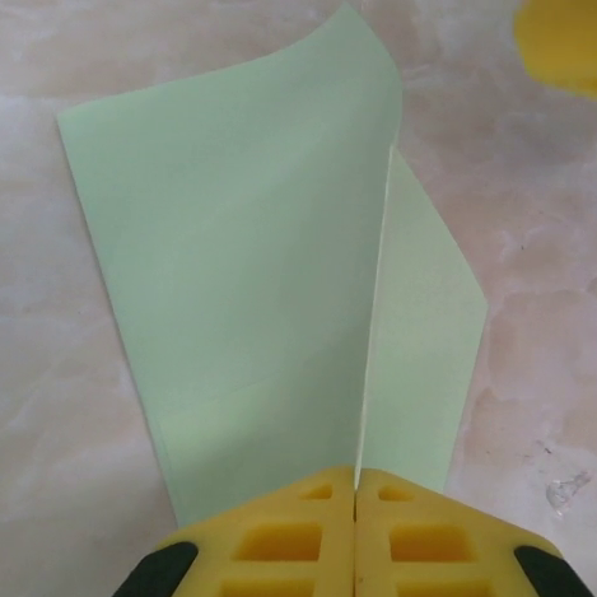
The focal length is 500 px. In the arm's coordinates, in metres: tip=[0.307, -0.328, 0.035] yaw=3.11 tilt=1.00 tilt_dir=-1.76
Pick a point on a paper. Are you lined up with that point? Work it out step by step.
Paper: pixel (232, 187)
Spot straight below the gripper: (333, 509)
Error right in the picture ≈ -0.034 m
Error up in the picture ≈ 0.086 m
Picture right, in the arm's axes = (cos(yaw), sin(yaw)) = (cos(3.11), sin(3.11)) = (-1.000, 0.032)
Picture up, in the arm's axes = (-sin(yaw), cos(yaw)) = (-0.032, -1.000)
Move = error right × picture right + error up × picture up = -0.034 × (-1.000, 0.032) + 0.086 × (-0.032, -1.000) = (0.031, -0.087) m
Goal = tip + move = (0.307, -0.328) + (0.031, -0.087) = (0.338, -0.415) m
Length of the move = √(0.031² + (-0.087)²) = 0.092 m
Lined up (within 0.02 m)? 0.092 ≥ 0.02, so no
